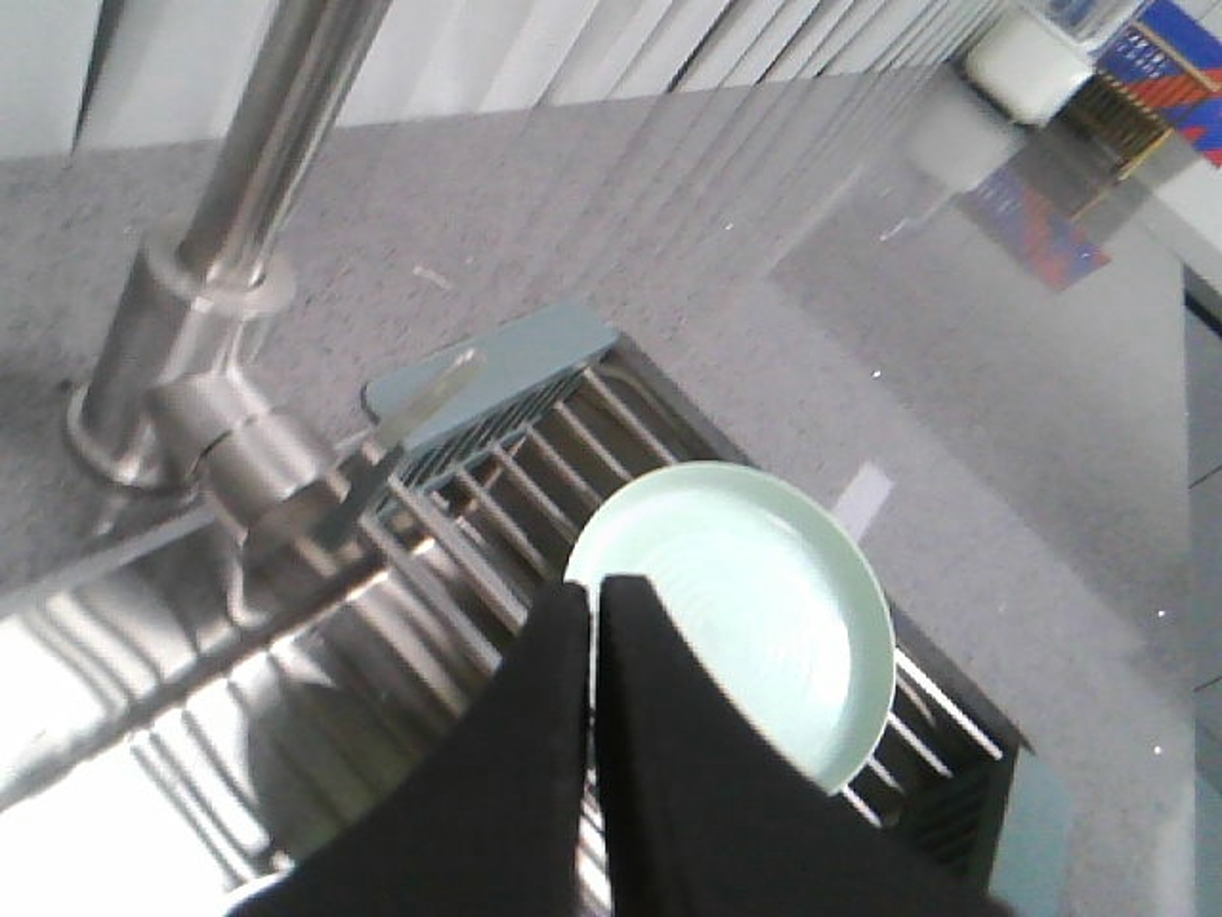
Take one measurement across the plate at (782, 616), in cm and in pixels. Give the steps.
Actual size ≈ 17.6 cm
Opposite edges: (623, 487), (890, 704)
Apparent size = √((890 - 623)² + (704 - 487)²) = 344 px
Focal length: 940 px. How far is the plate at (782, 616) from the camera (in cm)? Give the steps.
Depth = focal length × actual size / apparent size = 940 × 17.6 / 344 = 48.1 cm
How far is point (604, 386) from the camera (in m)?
0.56
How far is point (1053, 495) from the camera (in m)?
0.75
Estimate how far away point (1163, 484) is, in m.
0.90
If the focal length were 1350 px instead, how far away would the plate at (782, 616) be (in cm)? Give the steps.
Depth = focal length × actual size / apparent size = 1350 × 17.6 / 344 = 69.1 cm
